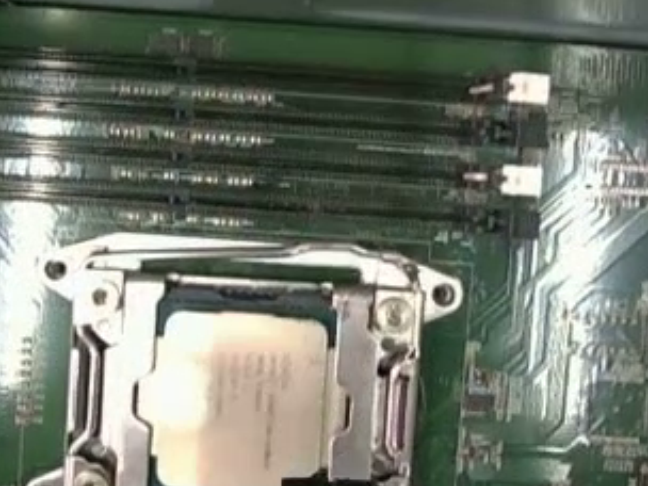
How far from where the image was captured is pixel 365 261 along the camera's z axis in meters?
0.208

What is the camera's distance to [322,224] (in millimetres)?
207

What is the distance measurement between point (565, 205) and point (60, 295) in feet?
0.416

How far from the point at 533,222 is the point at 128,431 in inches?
4.23

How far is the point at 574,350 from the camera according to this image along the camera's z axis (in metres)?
0.215

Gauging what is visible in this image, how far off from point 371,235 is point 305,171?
2.3cm

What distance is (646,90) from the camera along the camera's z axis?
0.691 feet

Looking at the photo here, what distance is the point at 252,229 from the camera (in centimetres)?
20.6

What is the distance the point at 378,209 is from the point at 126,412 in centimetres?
7.8

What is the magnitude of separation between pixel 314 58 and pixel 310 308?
0.060m

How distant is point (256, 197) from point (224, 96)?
1.01 inches

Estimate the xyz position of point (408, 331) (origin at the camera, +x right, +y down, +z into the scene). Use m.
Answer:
(0.020, 0.021, 0.207)

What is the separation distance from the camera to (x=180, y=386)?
0.202 meters

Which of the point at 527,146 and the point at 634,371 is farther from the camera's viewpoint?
the point at 634,371

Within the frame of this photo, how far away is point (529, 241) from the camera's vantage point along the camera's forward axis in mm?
213

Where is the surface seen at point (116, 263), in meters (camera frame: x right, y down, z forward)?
(-0.051, 0.005, 0.204)

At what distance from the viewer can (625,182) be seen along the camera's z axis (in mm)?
212

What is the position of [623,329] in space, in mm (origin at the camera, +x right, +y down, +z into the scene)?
(75, 21, 216)

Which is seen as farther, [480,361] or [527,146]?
[480,361]

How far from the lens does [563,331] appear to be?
0.215 meters
